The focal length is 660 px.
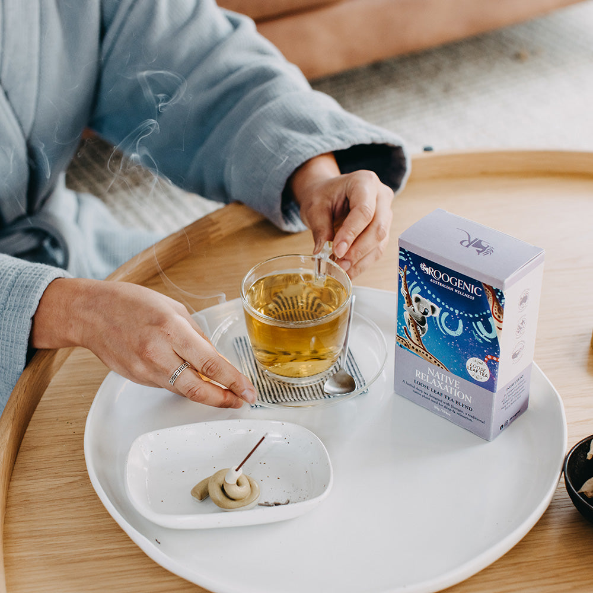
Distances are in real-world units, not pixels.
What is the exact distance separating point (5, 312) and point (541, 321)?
2.00ft

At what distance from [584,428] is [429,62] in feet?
8.03

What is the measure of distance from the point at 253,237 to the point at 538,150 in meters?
0.46

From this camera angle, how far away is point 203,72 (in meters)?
0.99

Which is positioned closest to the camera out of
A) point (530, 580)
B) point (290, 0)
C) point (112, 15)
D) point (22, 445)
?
point (530, 580)

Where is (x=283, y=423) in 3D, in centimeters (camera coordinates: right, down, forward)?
(-1, 12, 62)

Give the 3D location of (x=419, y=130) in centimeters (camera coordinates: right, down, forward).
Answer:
(44, -59, 236)

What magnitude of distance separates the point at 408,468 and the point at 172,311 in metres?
0.28

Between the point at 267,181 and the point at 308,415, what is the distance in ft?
1.26

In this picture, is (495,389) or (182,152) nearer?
(495,389)

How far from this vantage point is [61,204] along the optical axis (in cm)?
110

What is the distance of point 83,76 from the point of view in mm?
1003

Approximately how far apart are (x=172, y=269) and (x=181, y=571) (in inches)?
18.5

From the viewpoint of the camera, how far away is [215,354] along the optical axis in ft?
2.15

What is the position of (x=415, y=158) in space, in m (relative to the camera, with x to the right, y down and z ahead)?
(0.19, -0.22, 1.04)

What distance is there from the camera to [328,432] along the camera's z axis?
2.13ft

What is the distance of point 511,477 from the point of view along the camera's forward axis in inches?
23.1

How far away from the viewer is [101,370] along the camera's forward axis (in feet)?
2.48

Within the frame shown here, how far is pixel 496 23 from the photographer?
8.36 feet

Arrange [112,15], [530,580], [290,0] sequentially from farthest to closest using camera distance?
1. [290,0]
2. [112,15]
3. [530,580]

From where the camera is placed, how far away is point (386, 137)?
95 centimetres

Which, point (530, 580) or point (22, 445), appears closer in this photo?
point (530, 580)

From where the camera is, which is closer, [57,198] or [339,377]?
[339,377]
